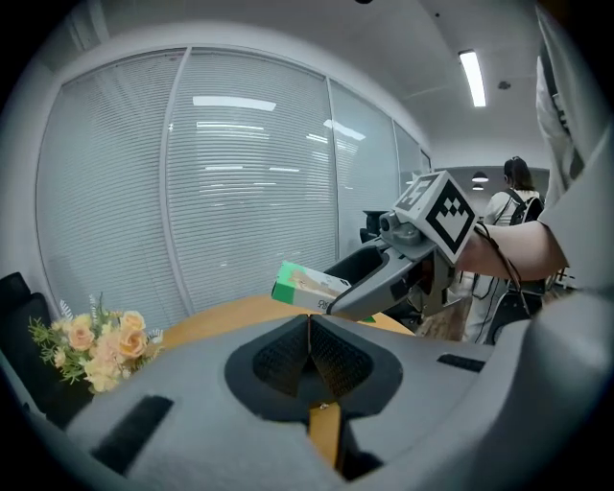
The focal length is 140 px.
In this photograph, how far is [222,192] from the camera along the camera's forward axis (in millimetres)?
674

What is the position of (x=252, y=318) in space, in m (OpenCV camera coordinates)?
(-0.228, 0.314, 0.544)

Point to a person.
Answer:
(513, 198)

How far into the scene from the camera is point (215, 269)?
2.356 ft

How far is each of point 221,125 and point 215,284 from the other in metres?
0.892

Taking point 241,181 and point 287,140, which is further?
point 287,140

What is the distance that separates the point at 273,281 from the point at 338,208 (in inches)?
27.81

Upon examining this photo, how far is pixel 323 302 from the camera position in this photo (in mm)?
137

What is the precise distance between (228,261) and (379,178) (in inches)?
59.59

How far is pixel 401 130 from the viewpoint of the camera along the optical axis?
1.512 meters

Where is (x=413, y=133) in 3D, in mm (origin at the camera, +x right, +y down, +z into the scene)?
(1776, -1840, 1733)

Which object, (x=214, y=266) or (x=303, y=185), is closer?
(x=214, y=266)

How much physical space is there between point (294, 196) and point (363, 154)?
0.819 meters

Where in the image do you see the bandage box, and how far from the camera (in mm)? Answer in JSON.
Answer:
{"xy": [308, 287], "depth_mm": 144}

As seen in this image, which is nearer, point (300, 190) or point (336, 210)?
point (300, 190)

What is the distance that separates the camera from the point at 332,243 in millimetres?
1112

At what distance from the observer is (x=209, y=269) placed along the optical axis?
70.1 cm

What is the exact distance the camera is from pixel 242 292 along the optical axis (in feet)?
2.673

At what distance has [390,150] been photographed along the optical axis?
1391 millimetres
